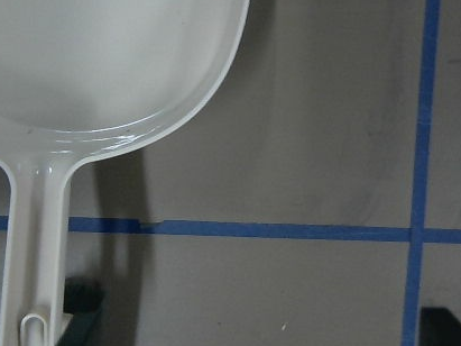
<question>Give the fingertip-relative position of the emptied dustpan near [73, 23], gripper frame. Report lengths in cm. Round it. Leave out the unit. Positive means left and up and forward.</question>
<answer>(11, 11, 19)</answer>
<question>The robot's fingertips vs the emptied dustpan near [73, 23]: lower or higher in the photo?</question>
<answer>lower</answer>
